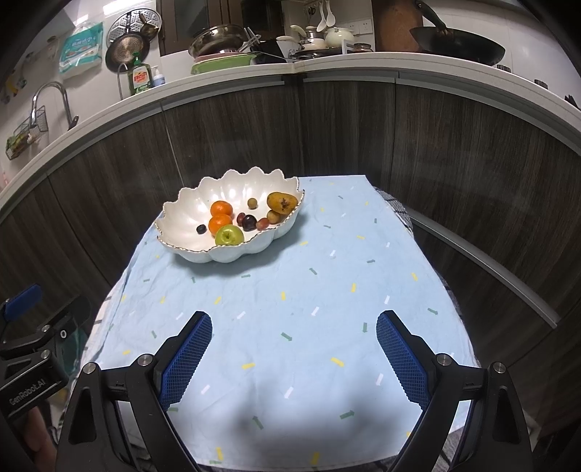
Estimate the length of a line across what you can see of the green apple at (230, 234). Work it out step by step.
Real span ≈ 4.5 cm
Opposite edges: (215, 234), (243, 234)
Span in the image = 243 - 215 = 28 px
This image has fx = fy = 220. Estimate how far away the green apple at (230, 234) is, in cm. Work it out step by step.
Distance = focal length · real span / span in the image = 220 · 4.5 / 28 = 35.4 cm
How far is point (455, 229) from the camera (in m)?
0.41
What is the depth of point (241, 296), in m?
0.31
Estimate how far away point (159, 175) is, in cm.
53.3
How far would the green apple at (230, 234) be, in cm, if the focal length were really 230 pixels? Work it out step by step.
Distance = focal length · real span / span in the image = 230 · 4.5 / 28 = 37.0 cm
